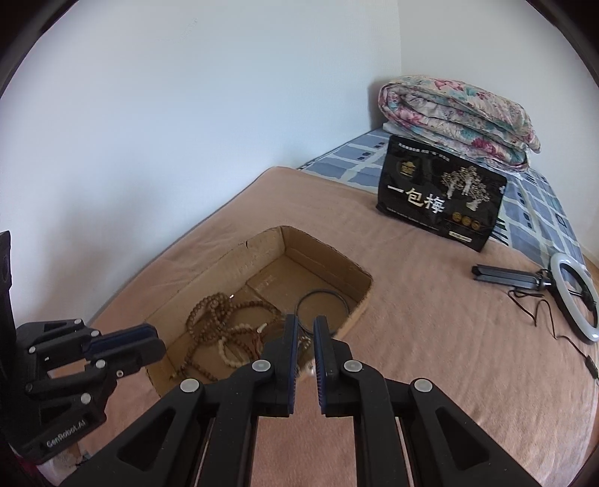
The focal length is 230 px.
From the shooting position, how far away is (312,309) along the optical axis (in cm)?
29.6

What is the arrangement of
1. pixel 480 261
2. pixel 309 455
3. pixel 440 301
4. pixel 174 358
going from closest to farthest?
pixel 309 455, pixel 174 358, pixel 440 301, pixel 480 261

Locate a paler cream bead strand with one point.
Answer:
[234,347]

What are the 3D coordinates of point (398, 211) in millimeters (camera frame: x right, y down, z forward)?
(183, -91, 400)

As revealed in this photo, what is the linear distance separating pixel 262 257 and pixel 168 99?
345mm

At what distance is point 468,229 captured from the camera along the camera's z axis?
0.330m

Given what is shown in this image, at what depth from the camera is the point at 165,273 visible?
1.199 ft

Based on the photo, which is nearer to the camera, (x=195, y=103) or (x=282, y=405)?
(x=282, y=405)

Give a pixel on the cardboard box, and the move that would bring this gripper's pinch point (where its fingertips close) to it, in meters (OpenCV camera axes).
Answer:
(262,244), offset (-0.057, -0.060, 0.201)

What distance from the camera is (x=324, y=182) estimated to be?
51.6 centimetres

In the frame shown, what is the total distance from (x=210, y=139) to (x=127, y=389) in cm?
47.7

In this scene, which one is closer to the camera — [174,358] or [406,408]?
[406,408]

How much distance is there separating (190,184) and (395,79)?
892 mm

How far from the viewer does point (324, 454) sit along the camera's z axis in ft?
0.571

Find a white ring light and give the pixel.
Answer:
[575, 300]

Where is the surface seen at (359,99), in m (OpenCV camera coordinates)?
(0.234, -0.652, 0.747)

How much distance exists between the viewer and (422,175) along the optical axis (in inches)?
13.74

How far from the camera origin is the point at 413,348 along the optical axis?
247 millimetres

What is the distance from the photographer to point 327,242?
0.386 meters

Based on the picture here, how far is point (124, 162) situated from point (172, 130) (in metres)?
0.107
